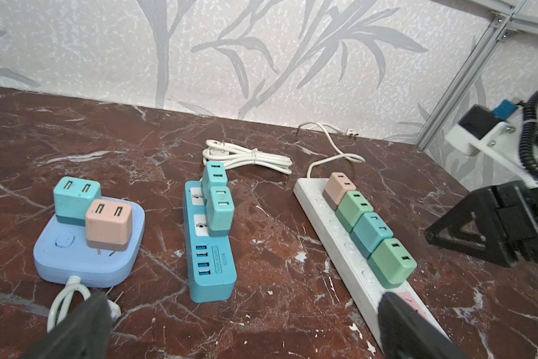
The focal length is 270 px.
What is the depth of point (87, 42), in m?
0.557
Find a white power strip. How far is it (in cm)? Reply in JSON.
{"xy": [359, 279], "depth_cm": 35.4}
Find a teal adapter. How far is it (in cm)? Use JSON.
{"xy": [77, 191], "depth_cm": 28.9}
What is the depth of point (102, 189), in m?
0.399
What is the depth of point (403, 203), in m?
0.578
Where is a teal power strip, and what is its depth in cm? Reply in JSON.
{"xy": [209, 250], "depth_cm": 32.8}
